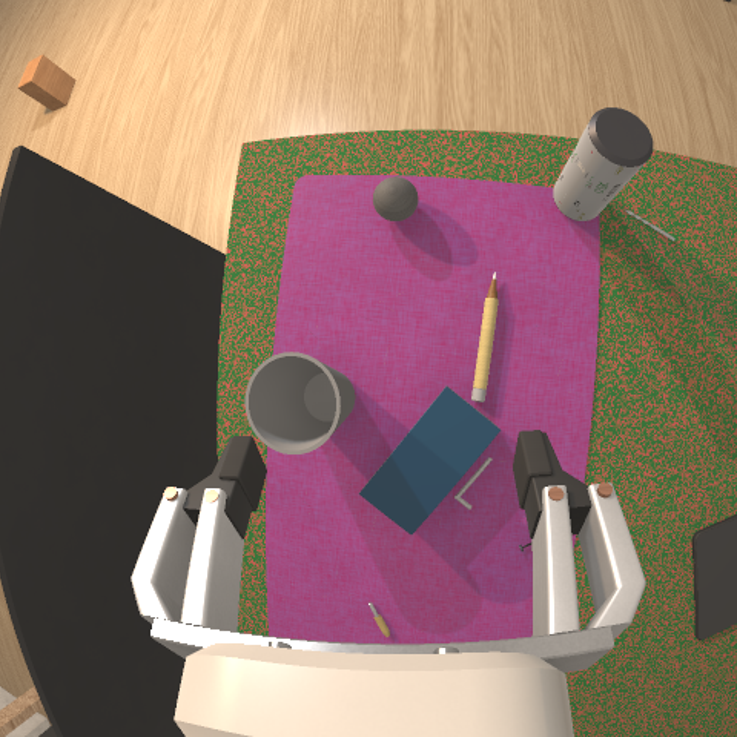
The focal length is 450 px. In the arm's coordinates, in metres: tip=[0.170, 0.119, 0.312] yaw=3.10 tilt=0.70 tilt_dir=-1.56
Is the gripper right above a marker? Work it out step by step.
Marker: at (485, 343)
Where the gripper would land if lowered vertically: (425, 403)
Offset right in the image ≈ 0.057 m
Offset up in the image ≈ 0.053 m
Image right, in the arm's axes = (cos(yaw), sin(yaw)) = (cos(3.10), sin(3.10)) = (-0.999, 0.042)
Image up, in the arm's axes = (-sin(yaw), cos(yaw)) = (-0.042, -0.999)
Move = offset right × image right + offset up × image up = 0.057 × (-0.999, 0.042) + 0.053 × (-0.042, -0.999) = (-0.059, -0.051) m
Target = tip + move = (0.170, 0.119) + (-0.059, -0.051) = (0.111, 0.068) m
Length of the move = √((-0.059)² + (-0.051)²) = 0.078 m
Lined up (within 0.02 m)? 0.078 ≥ 0.02, so no
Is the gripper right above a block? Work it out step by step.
Block: at (430, 461)
Where the gripper would land if lowered vertically: (425, 403)
Offset right in the image ≈ 0.004 m
Offset up in the image ≈ -0.048 m
Image right, in the arm's axes = (cos(yaw), sin(yaw)) = (cos(3.10), sin(3.10)) = (-0.999, 0.042)
Image up, in the arm's axes = (-sin(yaw), cos(yaw)) = (-0.042, -0.999)
Move = offset right × image right + offset up × image up = 0.004 × (-0.999, 0.042) + (-0.048) × (-0.042, -0.999) = (-0.002, 0.048) m
Target = tip + move = (0.170, 0.119) + (-0.002, 0.048) = (0.168, 0.167) m
Length of the move = √((-0.002)² + 0.048²) = 0.048 m
Lined up (within 0.02 m)? 0.048 ≥ 0.02, so no
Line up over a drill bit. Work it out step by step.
Drill bit: at (651, 226)
Where the gripper would land if lowered vertically: (425, 403)
Offset right in the image ≈ 0.239 m
Offset up in the image ≈ 0.171 m
Image right, in the arm's axes = (cos(yaw), sin(yaw)) = (cos(3.10), sin(3.10)) = (-0.999, 0.042)
Image up, in the arm's axes = (-sin(yaw), cos(yaw)) = (-0.042, -0.999)
Move = offset right × image right + offset up × image up = 0.239 × (-0.999, 0.042) + 0.171 × (-0.042, -0.999) = (-0.246, -0.161) m
Target = tip + move = (0.170, 0.119) + (-0.246, -0.161) = (-0.076, -0.042) m
Length of the move = √((-0.246)² + (-0.161)²) = 0.294 m
Lined up before moving (within 0.02 m)? 0.294 ≥ 0.02, so no
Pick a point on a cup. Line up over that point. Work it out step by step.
Cup: at (297, 403)
Where the gripper would land if lowered vertically: (425, 403)
Offset right in the image ≈ -0.118 m
Offset up in the image ≈ 0.004 m
Image right, in the arm's axes = (cos(yaw), sin(yaw)) = (cos(3.10), sin(3.10)) = (-0.999, 0.042)
Image up, in the arm's axes = (-sin(yaw), cos(yaw)) = (-0.042, -0.999)
Move = offset right × image right + offset up × image up = -0.118 × (-0.999, 0.042) + 0.004 × (-0.042, -0.999) = (0.118, -0.009) m
Target = tip + move = (0.170, 0.119) + (0.118, -0.009) = (0.288, 0.110) m
Length of the move = √(0.118² + (-0.009)²) = 0.118 m
Lined up before moving (within 0.02 m)? 0.118 ≥ 0.02, so no
